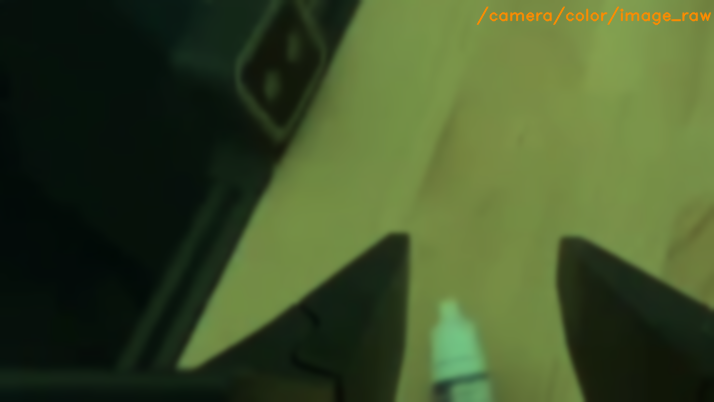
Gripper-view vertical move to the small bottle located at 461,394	down
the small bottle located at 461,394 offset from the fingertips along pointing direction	0.039 m
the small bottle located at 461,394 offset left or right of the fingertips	0.005 m to the left
